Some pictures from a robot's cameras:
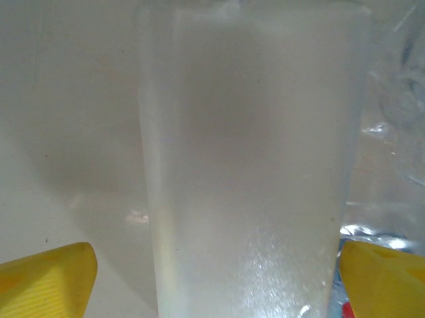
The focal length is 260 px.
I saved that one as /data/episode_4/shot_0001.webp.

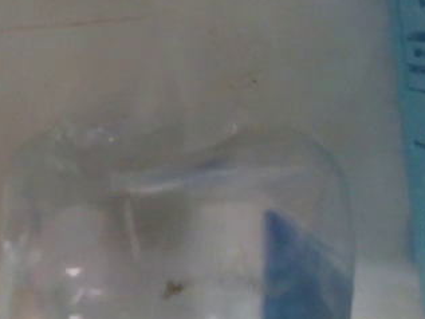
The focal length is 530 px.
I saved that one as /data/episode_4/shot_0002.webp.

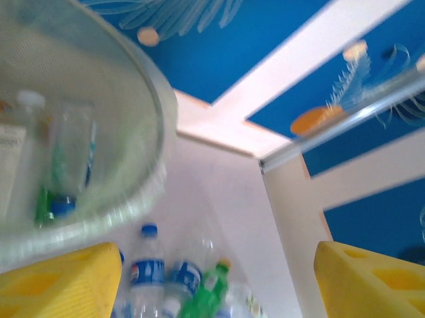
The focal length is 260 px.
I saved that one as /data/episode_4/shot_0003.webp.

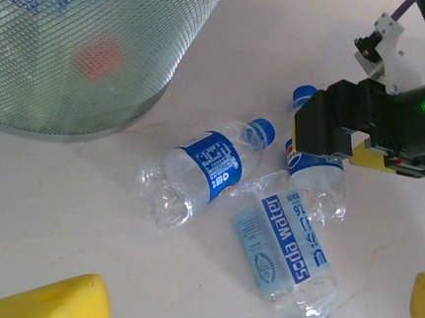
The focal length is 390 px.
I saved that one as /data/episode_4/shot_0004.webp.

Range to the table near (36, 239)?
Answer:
Roughly 31 centimeters.
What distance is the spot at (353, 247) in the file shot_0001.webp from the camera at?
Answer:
9 centimeters.
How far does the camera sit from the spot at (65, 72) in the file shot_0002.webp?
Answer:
Around 10 centimeters.
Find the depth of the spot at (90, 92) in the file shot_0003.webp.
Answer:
Somewhere near 32 centimeters.
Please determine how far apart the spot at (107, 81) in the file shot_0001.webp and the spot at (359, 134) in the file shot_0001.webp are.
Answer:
Approximately 11 centimeters.
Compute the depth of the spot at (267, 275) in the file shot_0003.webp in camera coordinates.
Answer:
Its depth is about 70 centimeters.
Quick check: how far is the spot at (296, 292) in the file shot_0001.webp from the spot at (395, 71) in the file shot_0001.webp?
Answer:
12 centimeters or so.
